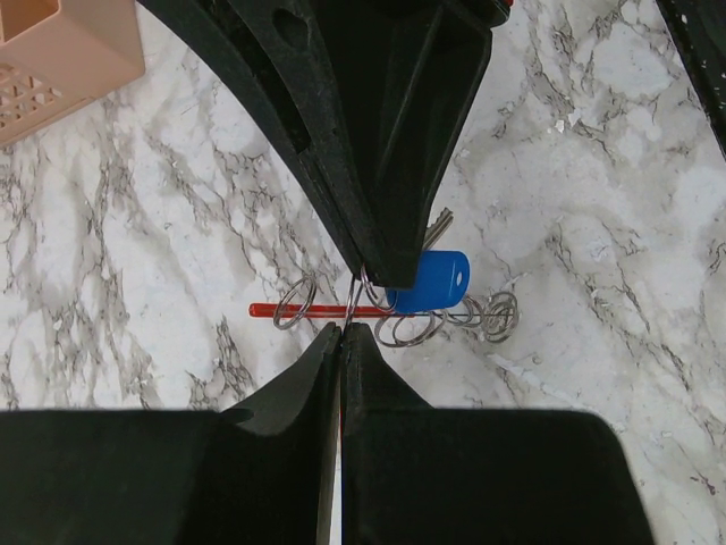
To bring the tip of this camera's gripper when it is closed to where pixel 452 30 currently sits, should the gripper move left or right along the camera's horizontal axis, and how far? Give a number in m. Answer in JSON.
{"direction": "right", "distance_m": 0.031}

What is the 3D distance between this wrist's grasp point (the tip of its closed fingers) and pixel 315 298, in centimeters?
20.2

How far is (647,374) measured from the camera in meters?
0.277

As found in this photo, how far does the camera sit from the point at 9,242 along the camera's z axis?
17.92 inches

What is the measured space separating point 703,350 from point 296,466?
0.308m

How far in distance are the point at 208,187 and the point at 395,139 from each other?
0.310 meters

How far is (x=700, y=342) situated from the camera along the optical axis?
27.1cm

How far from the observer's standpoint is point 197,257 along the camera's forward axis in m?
0.385

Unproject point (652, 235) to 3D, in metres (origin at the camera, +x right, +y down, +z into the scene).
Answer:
(0.185, -0.028, 0.285)

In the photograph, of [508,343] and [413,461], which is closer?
[413,461]

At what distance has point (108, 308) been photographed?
0.407 meters

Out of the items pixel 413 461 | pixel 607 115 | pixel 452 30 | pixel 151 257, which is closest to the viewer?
pixel 413 461

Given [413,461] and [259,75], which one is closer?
[413,461]

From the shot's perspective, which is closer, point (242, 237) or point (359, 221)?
point (359, 221)

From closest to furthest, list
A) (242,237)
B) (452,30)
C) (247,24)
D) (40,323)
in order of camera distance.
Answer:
(247,24) → (452,30) → (242,237) → (40,323)

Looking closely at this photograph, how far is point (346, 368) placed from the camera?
10.4 centimetres

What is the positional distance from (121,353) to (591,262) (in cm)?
39.1

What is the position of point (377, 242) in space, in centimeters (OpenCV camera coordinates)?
(0.3, -1.0, 12.8)

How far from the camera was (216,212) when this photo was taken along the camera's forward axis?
0.385 m

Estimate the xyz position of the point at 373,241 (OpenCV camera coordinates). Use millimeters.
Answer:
(2, -11, 127)

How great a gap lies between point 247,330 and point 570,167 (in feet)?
0.891

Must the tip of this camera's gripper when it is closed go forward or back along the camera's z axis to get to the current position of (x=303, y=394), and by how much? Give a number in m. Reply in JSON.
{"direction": "back", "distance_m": 0.064}

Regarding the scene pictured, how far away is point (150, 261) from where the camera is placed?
39.9cm

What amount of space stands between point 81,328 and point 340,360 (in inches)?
15.71

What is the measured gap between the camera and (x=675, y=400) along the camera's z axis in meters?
0.271

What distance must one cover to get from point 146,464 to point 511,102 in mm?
345

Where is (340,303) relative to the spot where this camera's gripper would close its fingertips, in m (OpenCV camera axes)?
(-0.013, 0.001, 0.192)
